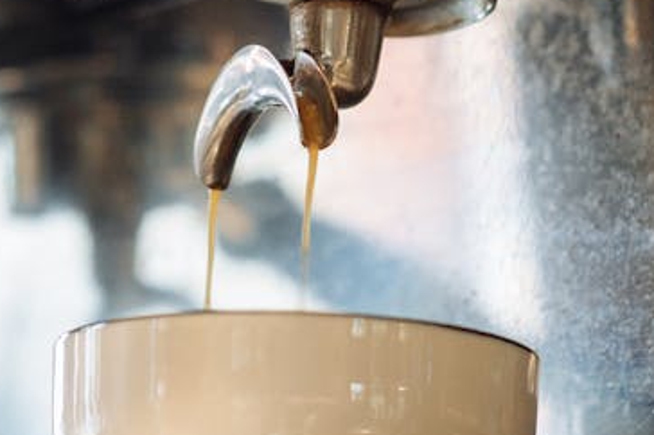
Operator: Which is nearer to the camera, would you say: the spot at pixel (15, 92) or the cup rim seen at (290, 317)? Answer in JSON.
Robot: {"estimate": "cup rim seen at (290, 317)"}
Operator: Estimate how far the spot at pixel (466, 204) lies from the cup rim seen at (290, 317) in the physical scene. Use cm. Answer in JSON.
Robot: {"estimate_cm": 16}
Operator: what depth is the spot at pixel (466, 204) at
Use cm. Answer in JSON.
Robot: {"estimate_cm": 84}
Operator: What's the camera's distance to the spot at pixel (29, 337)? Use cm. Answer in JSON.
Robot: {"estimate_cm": 98}
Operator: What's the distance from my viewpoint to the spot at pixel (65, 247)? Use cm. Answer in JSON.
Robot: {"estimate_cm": 97}
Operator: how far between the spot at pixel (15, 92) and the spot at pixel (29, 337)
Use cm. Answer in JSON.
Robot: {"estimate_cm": 7}
